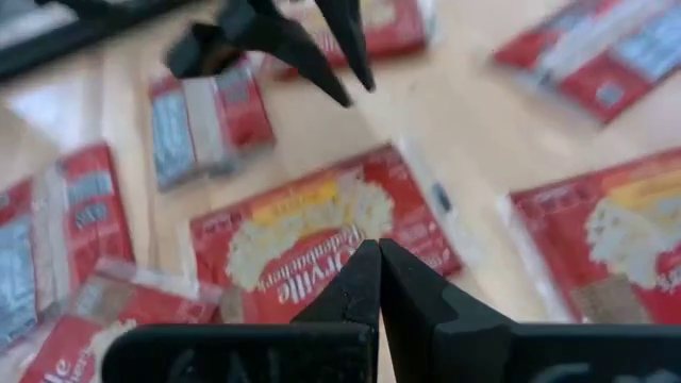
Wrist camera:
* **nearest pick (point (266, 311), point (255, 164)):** point (266, 311)
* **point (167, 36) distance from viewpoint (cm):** 43.3
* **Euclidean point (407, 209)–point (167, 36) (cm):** 39.4
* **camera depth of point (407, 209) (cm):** 22.4
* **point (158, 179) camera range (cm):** 28.8
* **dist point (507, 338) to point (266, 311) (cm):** 19.3
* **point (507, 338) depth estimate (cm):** 3.7
